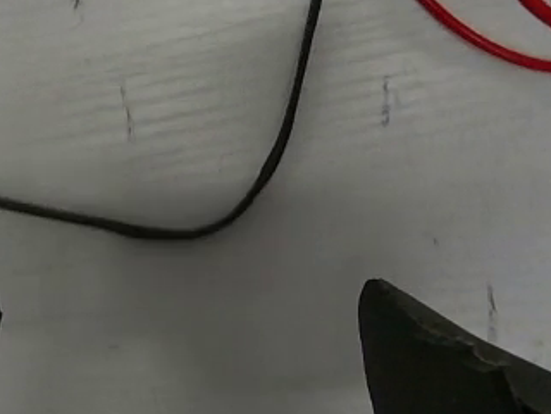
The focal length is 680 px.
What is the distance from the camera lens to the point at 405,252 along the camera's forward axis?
172mm

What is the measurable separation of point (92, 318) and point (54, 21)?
0.250 ft

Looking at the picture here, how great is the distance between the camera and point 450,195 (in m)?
0.170

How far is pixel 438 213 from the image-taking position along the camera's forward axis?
0.561ft

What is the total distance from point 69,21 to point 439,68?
0.090 metres

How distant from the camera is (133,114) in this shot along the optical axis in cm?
16.6

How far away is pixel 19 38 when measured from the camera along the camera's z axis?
16.3 cm

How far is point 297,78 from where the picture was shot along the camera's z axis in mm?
164

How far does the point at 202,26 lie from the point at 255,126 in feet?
0.090

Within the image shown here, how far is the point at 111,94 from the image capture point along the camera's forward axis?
16.5 centimetres

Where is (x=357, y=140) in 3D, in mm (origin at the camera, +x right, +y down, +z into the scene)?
(20, -16, 168)

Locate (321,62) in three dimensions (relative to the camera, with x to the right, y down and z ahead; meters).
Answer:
(0.011, -0.034, 0.165)

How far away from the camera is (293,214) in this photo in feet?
0.559

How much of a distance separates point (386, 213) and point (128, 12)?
0.080 meters

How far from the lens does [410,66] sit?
16.5 centimetres

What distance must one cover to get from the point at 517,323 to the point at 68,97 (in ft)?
0.414

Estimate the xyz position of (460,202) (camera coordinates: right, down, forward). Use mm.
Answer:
(45, -1, 171)
